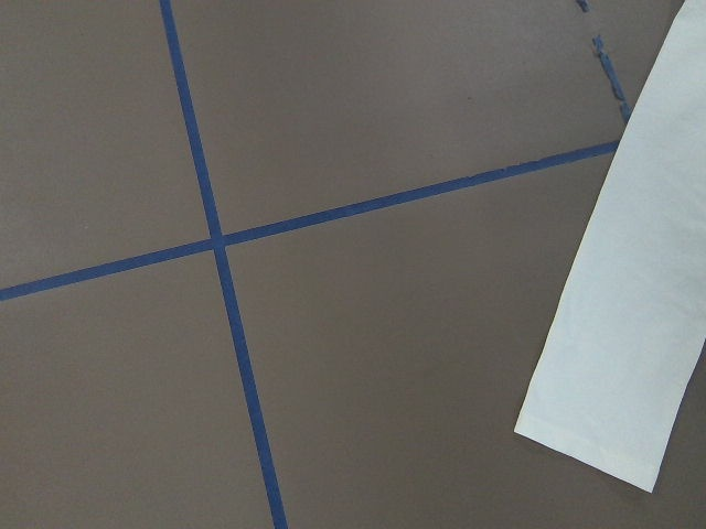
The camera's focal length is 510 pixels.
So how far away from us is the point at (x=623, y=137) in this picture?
483 millimetres
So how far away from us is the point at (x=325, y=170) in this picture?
461 millimetres
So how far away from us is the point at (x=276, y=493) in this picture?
403 millimetres
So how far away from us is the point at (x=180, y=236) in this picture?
442 millimetres
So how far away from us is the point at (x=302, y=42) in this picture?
487 millimetres
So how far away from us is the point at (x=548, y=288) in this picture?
449 millimetres
